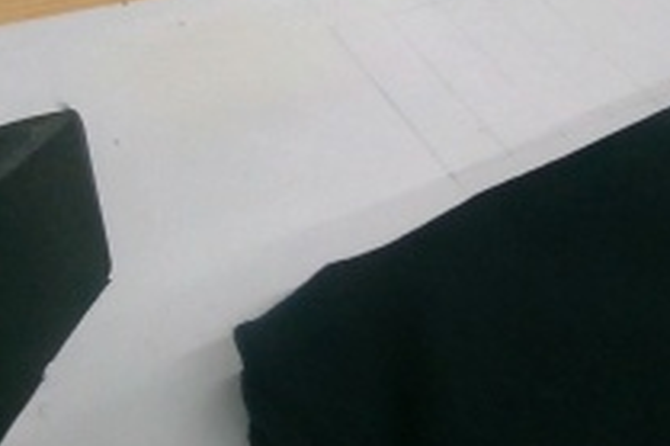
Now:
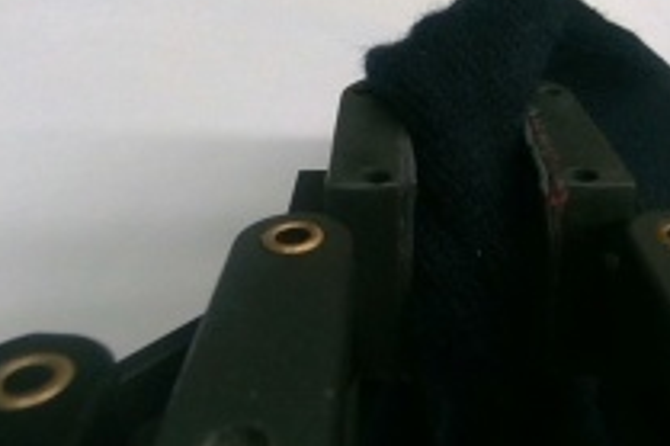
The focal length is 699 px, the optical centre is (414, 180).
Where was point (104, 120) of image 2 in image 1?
hidden
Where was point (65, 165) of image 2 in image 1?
hidden
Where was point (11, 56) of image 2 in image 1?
out of view
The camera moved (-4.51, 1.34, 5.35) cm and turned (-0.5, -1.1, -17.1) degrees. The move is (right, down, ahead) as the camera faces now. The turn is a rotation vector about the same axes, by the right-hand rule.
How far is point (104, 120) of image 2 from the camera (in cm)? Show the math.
Match in image 1: hidden, so can't triangulate
Depth by eye ~ 16.4 cm
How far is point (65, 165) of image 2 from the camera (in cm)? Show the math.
Match in image 1: hidden, so can't triangulate
Depth by eye ~ 15.4 cm
